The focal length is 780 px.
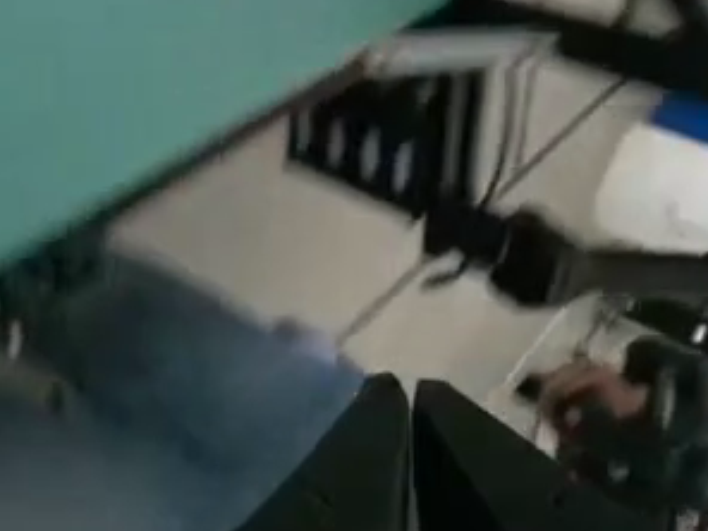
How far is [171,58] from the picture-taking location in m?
0.444

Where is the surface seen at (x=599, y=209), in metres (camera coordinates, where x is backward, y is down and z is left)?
(-4.312, -0.310, -1.354)

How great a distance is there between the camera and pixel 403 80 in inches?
28.07

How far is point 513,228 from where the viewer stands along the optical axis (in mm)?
754

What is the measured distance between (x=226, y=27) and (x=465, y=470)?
43.4 cm

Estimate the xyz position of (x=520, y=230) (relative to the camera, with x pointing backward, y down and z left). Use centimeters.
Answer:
(-74.5, -3.3, -15.8)

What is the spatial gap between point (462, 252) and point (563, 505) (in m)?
0.727

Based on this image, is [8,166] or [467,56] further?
[467,56]

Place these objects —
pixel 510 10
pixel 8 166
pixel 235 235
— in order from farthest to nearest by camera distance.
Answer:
pixel 235 235 → pixel 510 10 → pixel 8 166

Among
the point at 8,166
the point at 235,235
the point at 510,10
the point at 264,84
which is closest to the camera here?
the point at 8,166

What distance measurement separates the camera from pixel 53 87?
38.8 centimetres

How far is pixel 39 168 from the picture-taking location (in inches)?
15.81

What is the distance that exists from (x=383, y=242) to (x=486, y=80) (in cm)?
185.5

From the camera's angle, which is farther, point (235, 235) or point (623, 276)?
point (235, 235)

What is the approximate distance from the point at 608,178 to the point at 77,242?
4115 millimetres

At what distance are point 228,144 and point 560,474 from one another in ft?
1.528

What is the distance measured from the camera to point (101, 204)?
1.465 ft

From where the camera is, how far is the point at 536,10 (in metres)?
0.627

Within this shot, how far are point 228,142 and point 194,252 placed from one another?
1.286 meters

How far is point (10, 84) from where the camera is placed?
0.368m

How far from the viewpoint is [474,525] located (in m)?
0.075

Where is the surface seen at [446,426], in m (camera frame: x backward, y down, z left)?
(-0.088, 0.018, -0.010)

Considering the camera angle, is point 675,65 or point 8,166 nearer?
point 8,166
